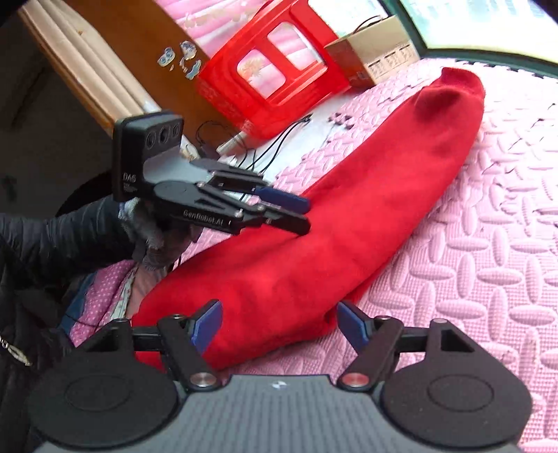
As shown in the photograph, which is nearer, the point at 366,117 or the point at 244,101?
the point at 366,117

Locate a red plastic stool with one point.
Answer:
(276, 70)

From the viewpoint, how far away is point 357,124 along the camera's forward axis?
0.407 m

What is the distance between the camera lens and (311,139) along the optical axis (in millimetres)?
510

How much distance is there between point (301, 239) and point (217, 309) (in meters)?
0.133

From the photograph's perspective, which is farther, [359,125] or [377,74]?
[377,74]

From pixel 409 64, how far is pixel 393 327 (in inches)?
26.04

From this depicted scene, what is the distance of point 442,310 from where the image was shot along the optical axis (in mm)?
145

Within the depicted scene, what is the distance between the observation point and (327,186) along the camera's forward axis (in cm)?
27.8

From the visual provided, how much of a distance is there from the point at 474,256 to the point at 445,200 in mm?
68

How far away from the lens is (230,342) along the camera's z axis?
0.194m

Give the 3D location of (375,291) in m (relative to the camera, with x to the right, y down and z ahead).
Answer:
(0.076, 0.039, 0.192)

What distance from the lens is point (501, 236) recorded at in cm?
14.1

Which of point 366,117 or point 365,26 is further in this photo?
point 365,26

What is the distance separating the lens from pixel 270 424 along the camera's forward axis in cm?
4.1

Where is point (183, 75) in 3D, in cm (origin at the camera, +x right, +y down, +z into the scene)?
(-39.3, -68.6, 85.6)

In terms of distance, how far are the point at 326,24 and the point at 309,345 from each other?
29.52 inches

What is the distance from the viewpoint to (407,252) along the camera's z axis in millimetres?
194
